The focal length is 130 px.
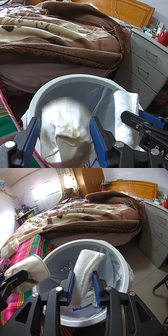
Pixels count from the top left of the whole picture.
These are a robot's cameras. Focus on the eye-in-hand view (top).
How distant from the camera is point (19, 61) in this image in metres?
0.41

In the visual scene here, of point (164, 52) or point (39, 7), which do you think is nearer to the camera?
point (164, 52)

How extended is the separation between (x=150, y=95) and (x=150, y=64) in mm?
228

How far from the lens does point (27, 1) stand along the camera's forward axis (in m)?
1.88

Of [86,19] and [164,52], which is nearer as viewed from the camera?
[164,52]

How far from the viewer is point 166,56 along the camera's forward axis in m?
0.68

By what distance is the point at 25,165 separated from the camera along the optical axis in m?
0.06

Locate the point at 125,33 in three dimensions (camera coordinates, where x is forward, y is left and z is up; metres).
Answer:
(0.812, -0.299, 0.352)

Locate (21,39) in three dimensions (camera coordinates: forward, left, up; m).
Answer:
(0.523, 0.287, 0.216)

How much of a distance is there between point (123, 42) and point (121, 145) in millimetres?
755

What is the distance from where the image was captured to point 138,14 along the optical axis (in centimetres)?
104.0

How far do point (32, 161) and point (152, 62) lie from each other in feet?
2.85

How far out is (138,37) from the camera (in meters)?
0.78

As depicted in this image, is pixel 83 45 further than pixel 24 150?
Yes

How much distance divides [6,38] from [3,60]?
0.21 meters

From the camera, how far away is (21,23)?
0.59 metres

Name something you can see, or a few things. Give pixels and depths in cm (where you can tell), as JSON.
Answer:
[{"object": "white bin", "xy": [45, 89], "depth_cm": 23.9}, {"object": "crumpled paper cup", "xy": [66, 131]}]

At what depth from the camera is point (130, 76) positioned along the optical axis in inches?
36.72
